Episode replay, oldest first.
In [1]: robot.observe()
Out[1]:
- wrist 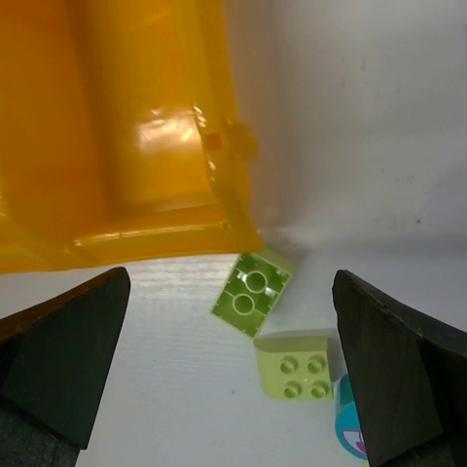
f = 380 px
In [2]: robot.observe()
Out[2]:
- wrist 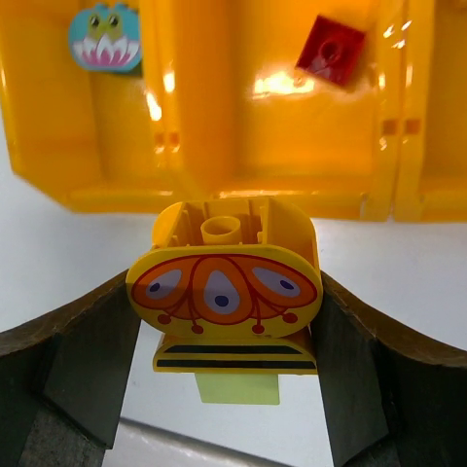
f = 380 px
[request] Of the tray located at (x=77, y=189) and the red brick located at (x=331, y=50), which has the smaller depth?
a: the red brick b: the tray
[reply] a: the red brick
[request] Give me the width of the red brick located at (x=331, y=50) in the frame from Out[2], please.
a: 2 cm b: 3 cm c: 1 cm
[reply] b: 3 cm
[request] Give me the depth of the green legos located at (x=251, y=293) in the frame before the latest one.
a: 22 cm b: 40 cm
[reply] a: 22 cm
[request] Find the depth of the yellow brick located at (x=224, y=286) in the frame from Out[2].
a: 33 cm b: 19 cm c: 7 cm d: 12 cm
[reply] d: 12 cm
